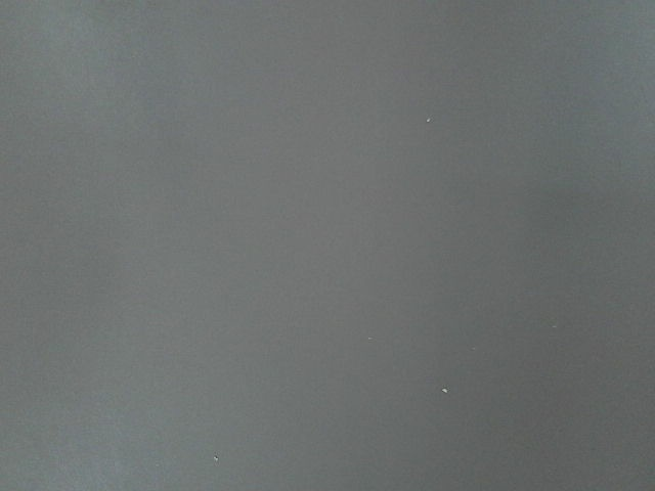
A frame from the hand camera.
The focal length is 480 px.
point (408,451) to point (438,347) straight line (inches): 3
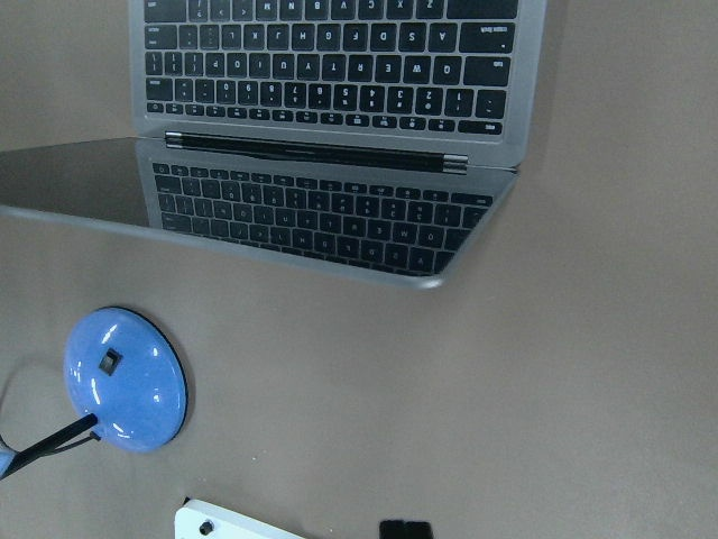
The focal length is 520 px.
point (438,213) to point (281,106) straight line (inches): 8
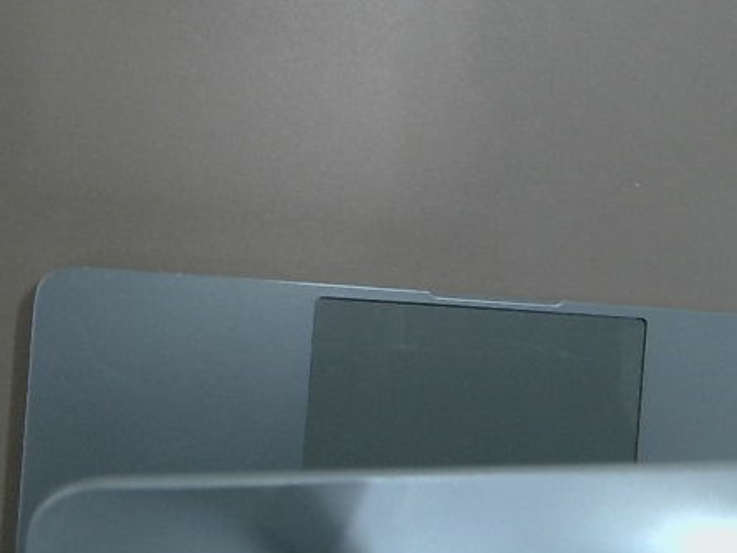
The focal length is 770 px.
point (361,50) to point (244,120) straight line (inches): 2
